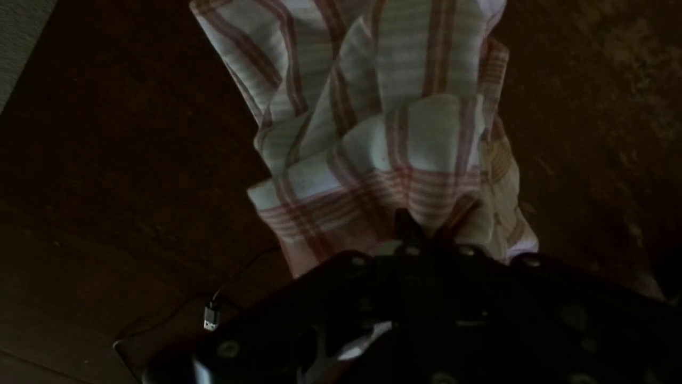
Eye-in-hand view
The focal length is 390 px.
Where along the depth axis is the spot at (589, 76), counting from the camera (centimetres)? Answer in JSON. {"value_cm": 27.6}
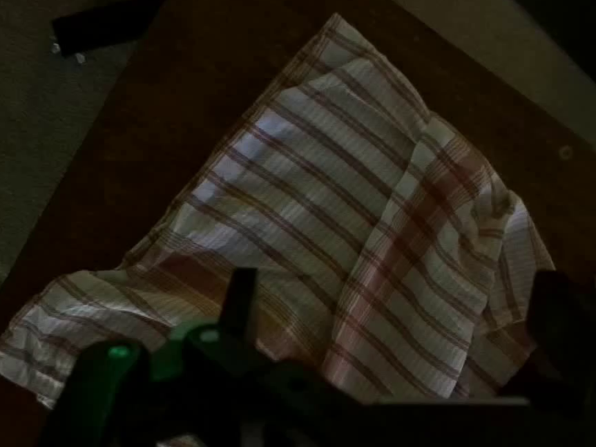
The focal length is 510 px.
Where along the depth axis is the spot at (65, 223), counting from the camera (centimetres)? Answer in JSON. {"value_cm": 45.8}
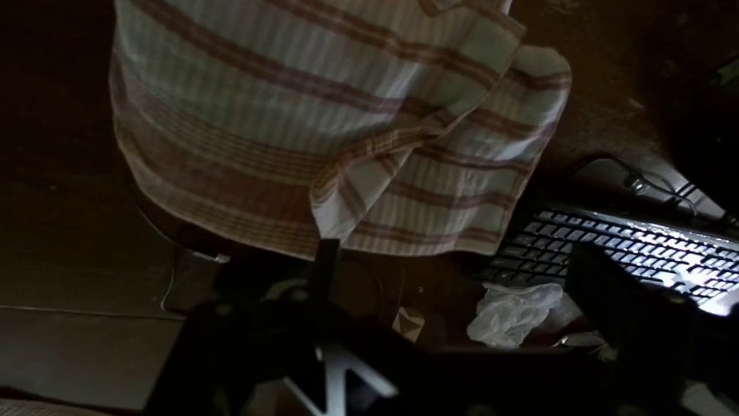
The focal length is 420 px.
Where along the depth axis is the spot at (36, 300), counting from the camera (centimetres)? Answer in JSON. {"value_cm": 37.1}
